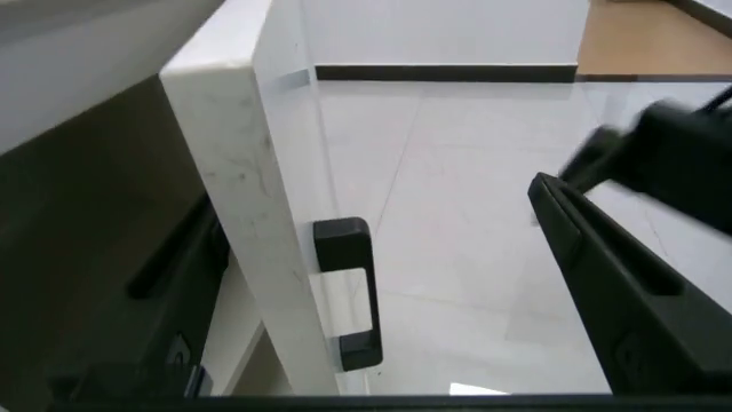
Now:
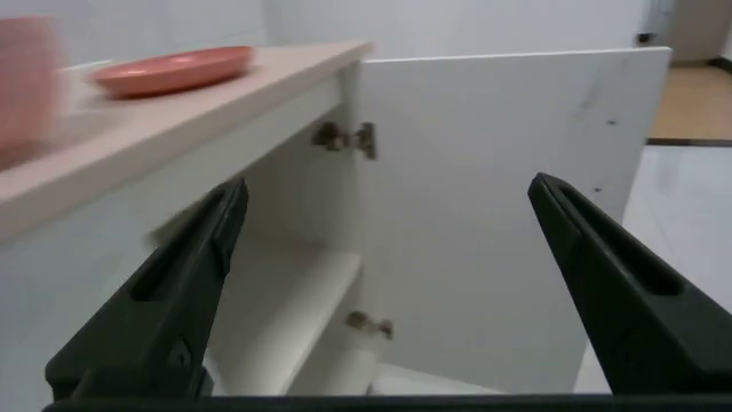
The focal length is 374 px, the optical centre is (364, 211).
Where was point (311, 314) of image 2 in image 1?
[235, 323]
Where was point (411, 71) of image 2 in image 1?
out of view
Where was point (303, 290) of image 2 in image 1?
[225, 290]
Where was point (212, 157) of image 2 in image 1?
out of view
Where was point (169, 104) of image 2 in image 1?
out of view
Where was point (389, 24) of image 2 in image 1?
out of view
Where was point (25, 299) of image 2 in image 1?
out of view
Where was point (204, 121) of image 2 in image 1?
out of view
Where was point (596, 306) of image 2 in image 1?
on the gripper
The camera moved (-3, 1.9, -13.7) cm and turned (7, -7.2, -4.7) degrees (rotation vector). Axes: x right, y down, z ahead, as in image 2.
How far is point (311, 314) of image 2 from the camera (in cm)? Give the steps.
Match in image 1: (235, 323)
Lens distortion: small
Corrected for the turn = (235, 323) rotated by (-7, 7.2, 4.7) degrees = (271, 360)
Parallax in y = 360 - 314 = 46 px
Pixels from centre = 360 - 211 = 149 px
Depth = (focal length · move down - pixels from centre · move ahead) / parallax = (374 · 1.9 - 149 · (-13.7)) / 46 = (710.6 - (-2041.3)) / 46 = 2751.9 / 46 = 59.8 cm
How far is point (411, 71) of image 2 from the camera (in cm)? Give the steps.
Match in image 1: out of view, so can't triangulate
Depth ≈ 53.4 cm
